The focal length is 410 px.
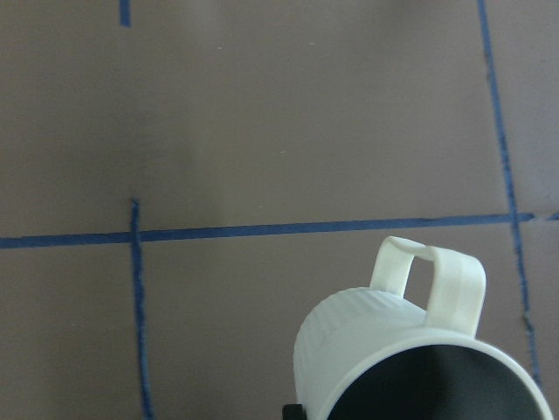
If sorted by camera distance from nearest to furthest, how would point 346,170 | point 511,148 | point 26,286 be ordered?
point 26,286
point 346,170
point 511,148

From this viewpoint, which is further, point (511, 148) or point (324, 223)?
point (511, 148)

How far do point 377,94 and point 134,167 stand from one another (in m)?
0.260

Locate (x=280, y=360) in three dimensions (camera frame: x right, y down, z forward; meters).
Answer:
(0.001, 0.140, 0.387)

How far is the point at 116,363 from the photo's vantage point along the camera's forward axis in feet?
1.190

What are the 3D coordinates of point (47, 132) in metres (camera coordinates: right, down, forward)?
(-0.214, -0.073, 0.373)

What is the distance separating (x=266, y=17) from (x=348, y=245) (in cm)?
25.0

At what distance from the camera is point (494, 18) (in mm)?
470

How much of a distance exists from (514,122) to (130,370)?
0.478 metres

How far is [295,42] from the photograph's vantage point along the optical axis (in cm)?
42.4

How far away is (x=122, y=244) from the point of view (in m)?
0.375

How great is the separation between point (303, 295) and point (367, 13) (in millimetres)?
309

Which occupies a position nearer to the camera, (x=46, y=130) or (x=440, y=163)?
(x=46, y=130)

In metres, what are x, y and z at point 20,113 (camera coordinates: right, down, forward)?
(-0.238, -0.091, 0.371)

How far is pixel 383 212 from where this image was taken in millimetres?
420

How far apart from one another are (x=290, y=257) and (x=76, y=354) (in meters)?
0.211

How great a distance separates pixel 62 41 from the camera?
1.259 ft

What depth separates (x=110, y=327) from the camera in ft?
1.197

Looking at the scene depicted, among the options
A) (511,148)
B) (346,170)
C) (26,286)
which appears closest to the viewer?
(26,286)

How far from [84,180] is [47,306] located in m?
0.116

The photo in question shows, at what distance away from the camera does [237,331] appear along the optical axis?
1.257 ft

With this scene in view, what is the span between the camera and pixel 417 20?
0.452m
